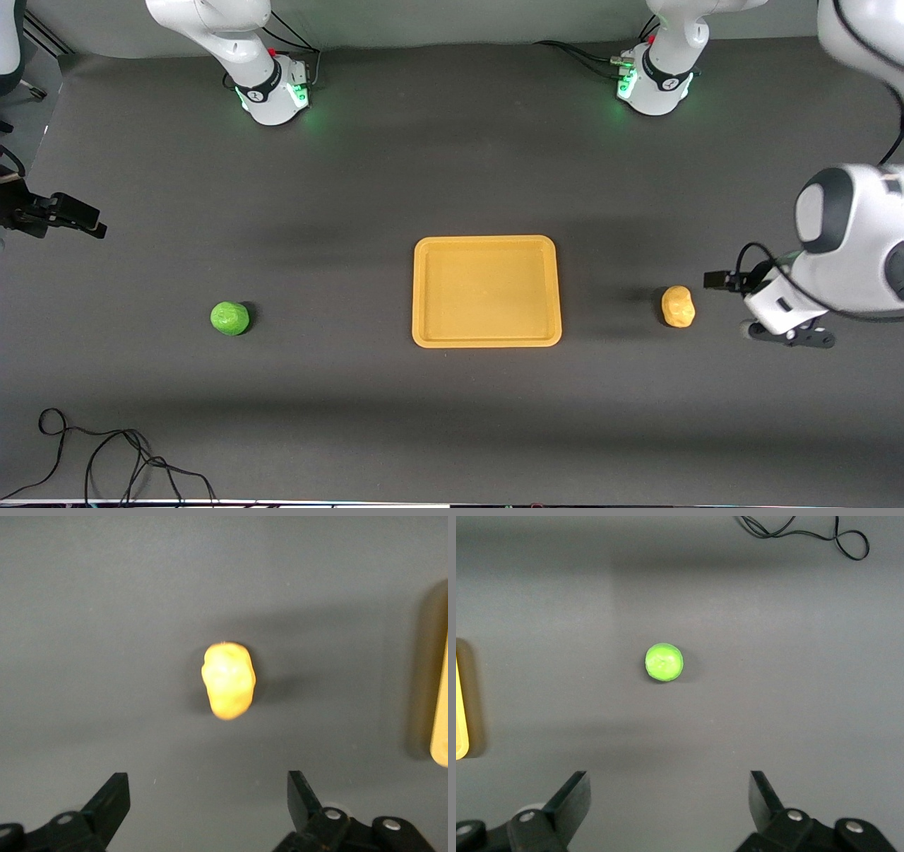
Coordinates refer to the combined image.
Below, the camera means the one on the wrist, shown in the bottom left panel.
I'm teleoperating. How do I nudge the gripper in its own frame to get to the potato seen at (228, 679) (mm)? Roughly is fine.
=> right: 13 millimetres, up: 57 millimetres, forward: 149 millimetres
